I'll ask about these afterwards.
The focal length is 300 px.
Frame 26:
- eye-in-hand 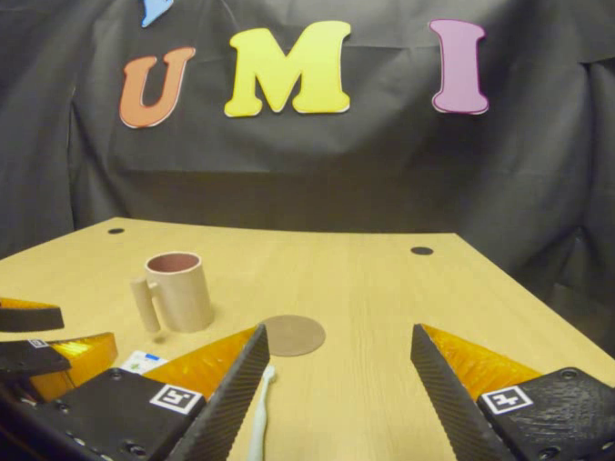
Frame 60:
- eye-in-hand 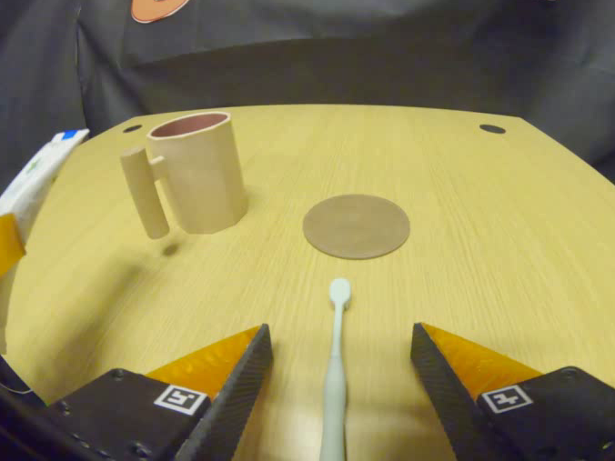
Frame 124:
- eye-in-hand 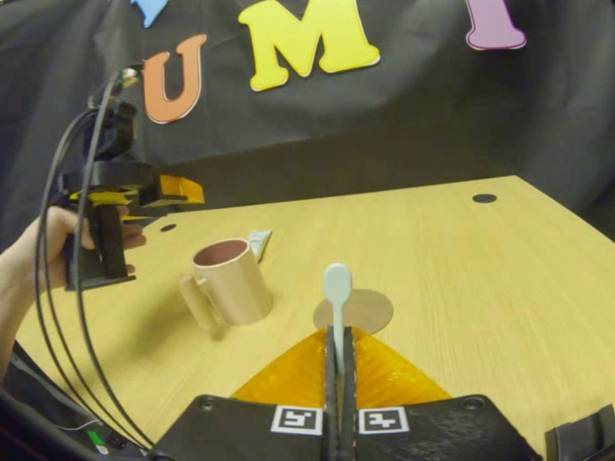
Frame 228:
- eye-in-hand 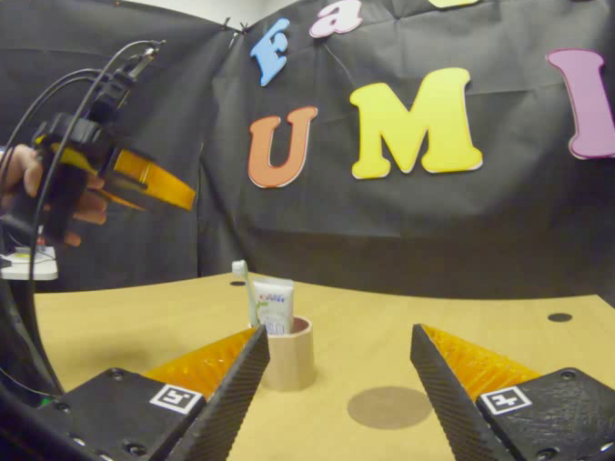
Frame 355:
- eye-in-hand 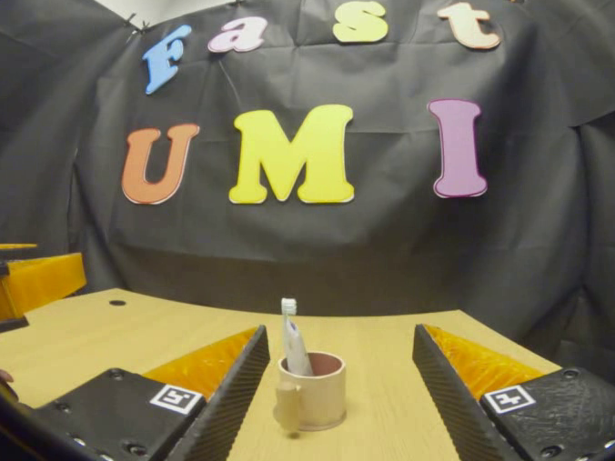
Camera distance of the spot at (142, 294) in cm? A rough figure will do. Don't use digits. Eighty-eight centimetres.
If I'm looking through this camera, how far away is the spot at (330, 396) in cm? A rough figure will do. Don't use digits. Twenty-seven centimetres.
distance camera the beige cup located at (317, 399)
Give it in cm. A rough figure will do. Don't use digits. Twenty-seven centimetres.
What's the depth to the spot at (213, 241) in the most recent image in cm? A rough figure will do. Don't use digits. Seventy-nine centimetres.
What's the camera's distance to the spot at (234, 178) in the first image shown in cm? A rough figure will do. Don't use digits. Seventy-six centimetres.
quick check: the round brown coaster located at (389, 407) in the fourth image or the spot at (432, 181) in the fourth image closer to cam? The round brown coaster located at (389, 407) in the fourth image.
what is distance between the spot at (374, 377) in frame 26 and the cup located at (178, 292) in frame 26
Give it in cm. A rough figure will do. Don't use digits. Twenty-three centimetres.
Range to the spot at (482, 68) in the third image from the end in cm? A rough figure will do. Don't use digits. Forty-five centimetres.
